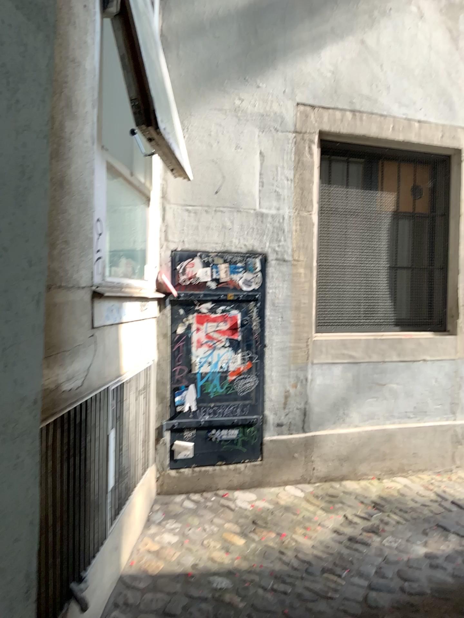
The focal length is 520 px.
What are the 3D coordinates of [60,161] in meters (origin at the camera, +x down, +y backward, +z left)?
(-0.43, -1.53, 0.51)

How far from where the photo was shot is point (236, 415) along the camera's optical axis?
3.09 meters

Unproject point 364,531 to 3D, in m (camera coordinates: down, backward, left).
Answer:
(1.16, -2.67, -0.68)

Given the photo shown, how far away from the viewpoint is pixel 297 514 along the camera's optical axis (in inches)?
111

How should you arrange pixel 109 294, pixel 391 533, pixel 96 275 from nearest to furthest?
pixel 96 275 → pixel 109 294 → pixel 391 533

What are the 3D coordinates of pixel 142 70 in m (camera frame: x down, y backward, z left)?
(-0.87, -1.90, 0.33)

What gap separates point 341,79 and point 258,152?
2.44ft

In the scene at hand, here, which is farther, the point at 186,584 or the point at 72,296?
the point at 186,584

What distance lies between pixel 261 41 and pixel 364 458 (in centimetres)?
269

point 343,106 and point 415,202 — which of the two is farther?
point 415,202

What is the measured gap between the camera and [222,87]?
118 inches

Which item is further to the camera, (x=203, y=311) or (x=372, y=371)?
(x=372, y=371)

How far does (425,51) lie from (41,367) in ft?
10.9

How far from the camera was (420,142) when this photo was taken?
11.3ft

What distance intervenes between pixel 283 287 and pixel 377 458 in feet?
4.32

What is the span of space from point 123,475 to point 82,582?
52 centimetres

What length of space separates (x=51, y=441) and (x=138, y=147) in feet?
6.44

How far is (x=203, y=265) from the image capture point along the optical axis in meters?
3.00

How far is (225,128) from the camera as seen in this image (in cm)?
301

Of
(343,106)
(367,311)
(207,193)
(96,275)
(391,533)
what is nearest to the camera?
(96,275)

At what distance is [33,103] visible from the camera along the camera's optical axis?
1.21 meters

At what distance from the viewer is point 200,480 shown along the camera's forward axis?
3.01 m

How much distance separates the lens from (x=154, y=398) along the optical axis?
9.50 feet
